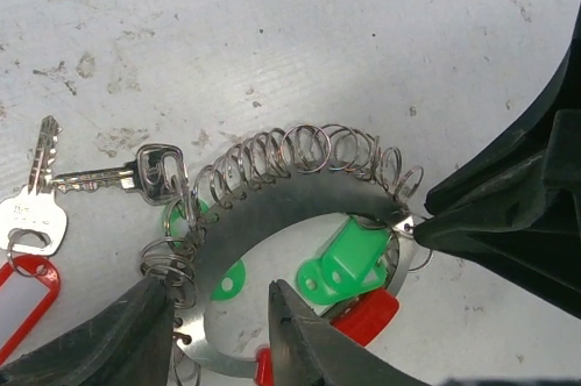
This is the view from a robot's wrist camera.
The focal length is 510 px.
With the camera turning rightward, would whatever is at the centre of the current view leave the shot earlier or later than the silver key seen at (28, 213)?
later
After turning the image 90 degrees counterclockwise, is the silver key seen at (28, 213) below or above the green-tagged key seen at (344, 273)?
below
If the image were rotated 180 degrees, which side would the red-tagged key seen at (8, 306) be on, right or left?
right
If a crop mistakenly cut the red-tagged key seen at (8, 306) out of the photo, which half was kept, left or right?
right
